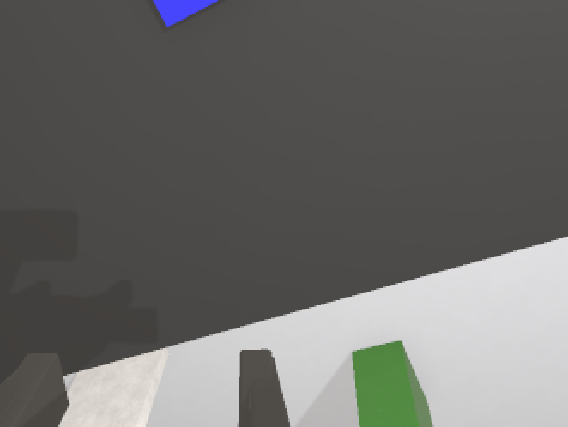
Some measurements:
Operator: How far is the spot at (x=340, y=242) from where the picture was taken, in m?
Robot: Approximately 0.251m.
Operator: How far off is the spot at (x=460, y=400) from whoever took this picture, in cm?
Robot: Maybe 171.6cm.
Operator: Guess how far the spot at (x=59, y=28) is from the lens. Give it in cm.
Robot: Approximately 19.9cm.
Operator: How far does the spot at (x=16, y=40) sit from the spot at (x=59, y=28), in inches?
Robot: Around 0.9in, point to point.
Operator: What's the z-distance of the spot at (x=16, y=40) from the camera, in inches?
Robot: About 8.0in from the camera.
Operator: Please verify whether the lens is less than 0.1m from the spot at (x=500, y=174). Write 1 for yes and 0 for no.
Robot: 0
